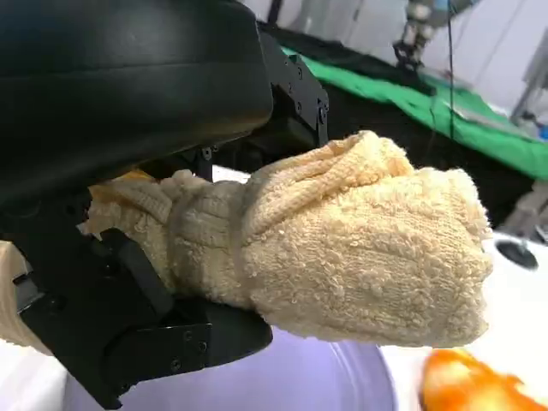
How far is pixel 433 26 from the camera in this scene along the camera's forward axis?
1080mm

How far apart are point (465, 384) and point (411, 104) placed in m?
0.66

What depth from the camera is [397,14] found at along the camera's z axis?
167.3 cm

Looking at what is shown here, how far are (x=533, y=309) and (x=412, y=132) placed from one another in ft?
1.57

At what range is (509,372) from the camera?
28.4 cm

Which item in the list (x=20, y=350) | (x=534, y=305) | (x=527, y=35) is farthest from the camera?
(x=527, y=35)

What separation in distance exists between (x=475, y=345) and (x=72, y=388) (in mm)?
315

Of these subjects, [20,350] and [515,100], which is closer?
[20,350]

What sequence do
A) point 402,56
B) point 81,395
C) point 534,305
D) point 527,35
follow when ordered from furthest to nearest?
point 527,35 → point 402,56 → point 534,305 → point 81,395

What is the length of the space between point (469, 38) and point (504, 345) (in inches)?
70.05

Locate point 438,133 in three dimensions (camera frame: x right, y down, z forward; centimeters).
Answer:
(35.7, -16.5, 74.7)

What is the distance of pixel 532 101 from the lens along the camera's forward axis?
1151 millimetres

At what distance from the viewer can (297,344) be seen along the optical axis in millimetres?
253

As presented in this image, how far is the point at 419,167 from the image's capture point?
31.04 inches

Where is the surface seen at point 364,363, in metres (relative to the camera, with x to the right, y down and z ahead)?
(0.061, 0.112, 0.239)

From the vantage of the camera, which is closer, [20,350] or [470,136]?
[20,350]

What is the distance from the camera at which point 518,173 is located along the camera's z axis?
0.74m

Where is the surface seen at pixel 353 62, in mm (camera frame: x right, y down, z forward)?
(218, -424, 979)

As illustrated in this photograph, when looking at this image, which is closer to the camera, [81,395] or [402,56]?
[81,395]

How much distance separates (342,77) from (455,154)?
315 mm

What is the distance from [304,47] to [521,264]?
795 mm

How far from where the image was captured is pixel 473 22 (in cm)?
160.0

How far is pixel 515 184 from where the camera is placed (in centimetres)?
75.3
